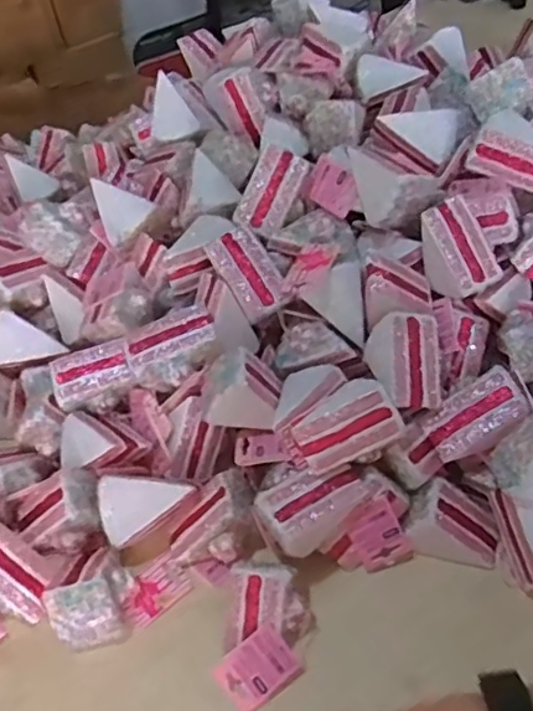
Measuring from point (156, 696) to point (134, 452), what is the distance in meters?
0.223

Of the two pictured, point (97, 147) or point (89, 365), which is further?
point (97, 147)

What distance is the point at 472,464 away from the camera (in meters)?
0.673

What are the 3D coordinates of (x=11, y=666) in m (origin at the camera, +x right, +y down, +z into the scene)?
(-0.224, 0.276, 0.637)

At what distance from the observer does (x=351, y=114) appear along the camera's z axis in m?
0.821

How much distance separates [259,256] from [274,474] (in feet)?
0.732

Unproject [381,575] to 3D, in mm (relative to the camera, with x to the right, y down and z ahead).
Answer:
(110, 209, 651)

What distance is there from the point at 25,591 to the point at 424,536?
370mm

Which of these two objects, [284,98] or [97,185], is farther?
[284,98]

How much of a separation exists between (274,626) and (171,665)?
4.22 inches

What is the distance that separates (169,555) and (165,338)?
0.213m

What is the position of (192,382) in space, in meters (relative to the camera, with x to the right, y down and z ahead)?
(-0.072, 0.027, 0.702)

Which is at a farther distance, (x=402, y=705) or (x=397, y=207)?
(x=397, y=207)

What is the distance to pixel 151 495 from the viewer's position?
65.5 cm

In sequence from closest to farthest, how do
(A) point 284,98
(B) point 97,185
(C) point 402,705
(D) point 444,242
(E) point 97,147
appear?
(C) point 402,705 < (D) point 444,242 < (B) point 97,185 < (A) point 284,98 < (E) point 97,147

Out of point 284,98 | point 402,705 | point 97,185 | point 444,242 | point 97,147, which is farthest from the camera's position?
point 97,147

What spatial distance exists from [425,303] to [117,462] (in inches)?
13.77

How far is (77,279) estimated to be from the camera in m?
0.842

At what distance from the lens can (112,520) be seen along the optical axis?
657 millimetres

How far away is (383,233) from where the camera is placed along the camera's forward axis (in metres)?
0.756

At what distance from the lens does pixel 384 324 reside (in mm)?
652

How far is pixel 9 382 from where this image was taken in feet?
2.672

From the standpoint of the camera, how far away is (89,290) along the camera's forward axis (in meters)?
0.799
